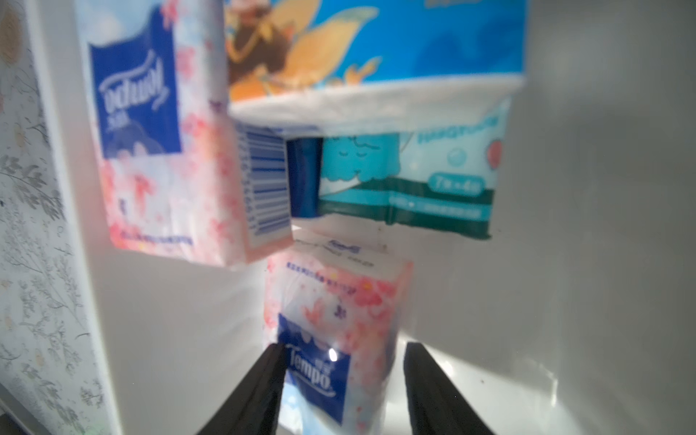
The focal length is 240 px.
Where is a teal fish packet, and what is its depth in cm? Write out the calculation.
Position in the image: (419, 178)
Edge pixels: (323, 143), (497, 169)
Size in the image = √((497 - 323)² + (169 - 143)²) = 176 px
True size ≈ 4.7 cm
Depth = focal length × true size / size in the image = 240 × 4.7 / 176 = 6.4 cm
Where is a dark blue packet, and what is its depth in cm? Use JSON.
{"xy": [303, 148], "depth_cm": 7.4}
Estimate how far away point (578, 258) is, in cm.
8.3
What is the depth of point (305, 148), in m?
0.07
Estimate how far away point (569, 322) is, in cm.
8.6
